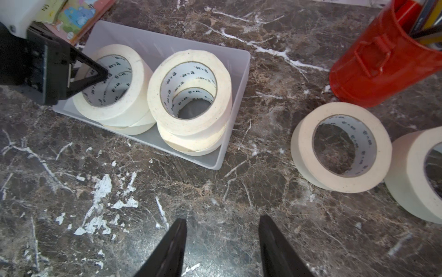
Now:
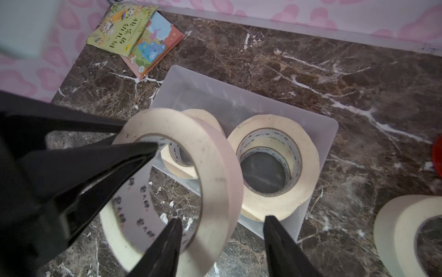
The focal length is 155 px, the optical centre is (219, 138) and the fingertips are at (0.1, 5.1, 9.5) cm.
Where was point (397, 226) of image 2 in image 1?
[300, 131]
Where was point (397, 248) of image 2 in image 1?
[301, 148]
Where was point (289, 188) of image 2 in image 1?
[207, 109]
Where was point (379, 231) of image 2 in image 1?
[293, 144]
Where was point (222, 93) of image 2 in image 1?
[154, 47]
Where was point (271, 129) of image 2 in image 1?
[191, 63]
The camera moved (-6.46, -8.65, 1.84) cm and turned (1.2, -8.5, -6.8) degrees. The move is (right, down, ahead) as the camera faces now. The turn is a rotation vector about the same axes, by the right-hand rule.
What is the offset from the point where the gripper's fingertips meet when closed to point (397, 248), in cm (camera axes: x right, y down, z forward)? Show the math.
Same point in image 1: (301, 148)
Lens distortion: small, but non-square pixels can throw off triangulation
Depth ≈ 18.1 cm
Right of the camera ≈ 21.0 cm
Down from the camera ≈ 11.9 cm
From the fingertips = (right, down, depth) - fingertips = (21.0, 11.9, 18.1) - (0.1, 5.1, 9.5) = (20.9, 6.8, 8.6) cm
Is that point where the fingertips would close? no
